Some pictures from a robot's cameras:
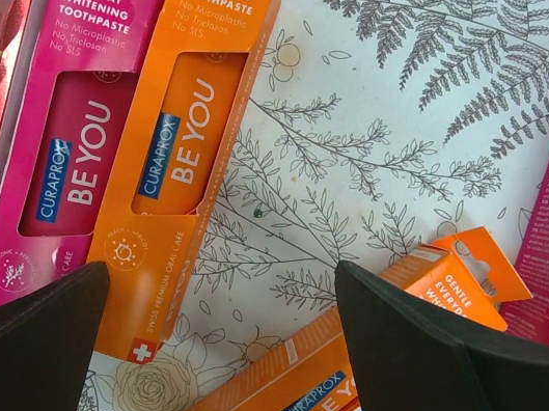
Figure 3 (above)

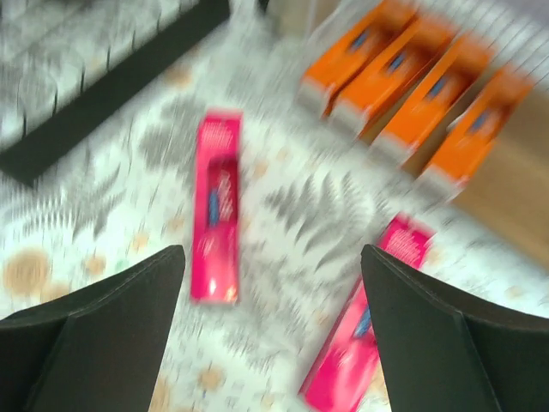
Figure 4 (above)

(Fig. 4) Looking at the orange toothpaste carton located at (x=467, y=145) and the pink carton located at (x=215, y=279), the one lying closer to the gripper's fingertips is the pink carton.
